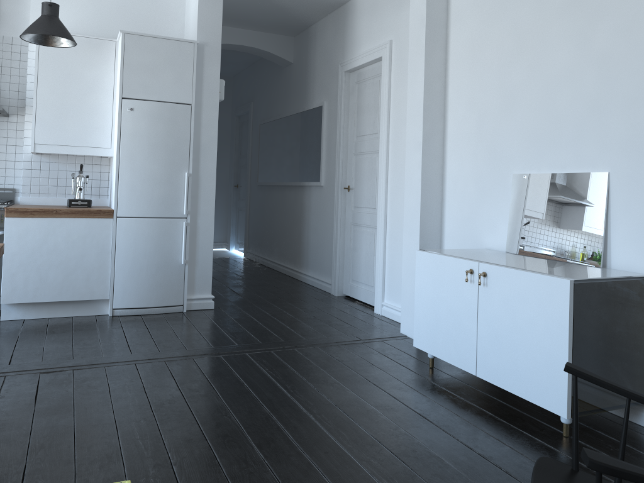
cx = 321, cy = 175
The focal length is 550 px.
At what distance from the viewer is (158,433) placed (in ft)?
7.99

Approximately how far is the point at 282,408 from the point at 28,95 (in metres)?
3.76

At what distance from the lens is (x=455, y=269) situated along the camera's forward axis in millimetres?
3185

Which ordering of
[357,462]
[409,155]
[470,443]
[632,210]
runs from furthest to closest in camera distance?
[409,155] > [632,210] > [470,443] > [357,462]

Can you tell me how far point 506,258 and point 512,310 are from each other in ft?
4.59

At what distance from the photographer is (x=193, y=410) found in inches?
106

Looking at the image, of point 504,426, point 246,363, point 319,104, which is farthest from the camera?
point 319,104

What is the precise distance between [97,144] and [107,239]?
86cm

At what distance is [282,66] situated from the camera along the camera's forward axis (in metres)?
7.63

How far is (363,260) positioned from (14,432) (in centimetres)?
350

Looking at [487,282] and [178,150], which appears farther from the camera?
[178,150]

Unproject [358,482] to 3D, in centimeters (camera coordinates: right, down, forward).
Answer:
(14, 115, 208)

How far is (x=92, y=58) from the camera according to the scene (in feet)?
15.8

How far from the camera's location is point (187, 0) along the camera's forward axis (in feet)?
18.0

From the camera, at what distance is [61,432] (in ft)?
7.91

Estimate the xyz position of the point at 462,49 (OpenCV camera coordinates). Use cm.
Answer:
(104, -93, 409)

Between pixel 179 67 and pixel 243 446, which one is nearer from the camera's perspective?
pixel 243 446

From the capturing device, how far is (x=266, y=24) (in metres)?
6.75

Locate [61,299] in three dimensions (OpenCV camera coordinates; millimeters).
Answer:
(-2076, 989, 4410)

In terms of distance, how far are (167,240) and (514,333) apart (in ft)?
9.94

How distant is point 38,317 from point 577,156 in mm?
4102

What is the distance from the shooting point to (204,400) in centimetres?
282
